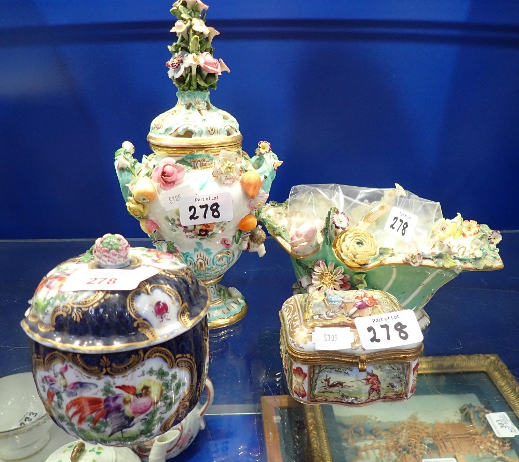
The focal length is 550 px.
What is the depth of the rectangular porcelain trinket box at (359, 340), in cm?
40.1
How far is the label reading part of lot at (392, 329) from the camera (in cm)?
39.3
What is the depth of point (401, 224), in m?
0.535
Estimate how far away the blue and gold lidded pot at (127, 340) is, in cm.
31.9
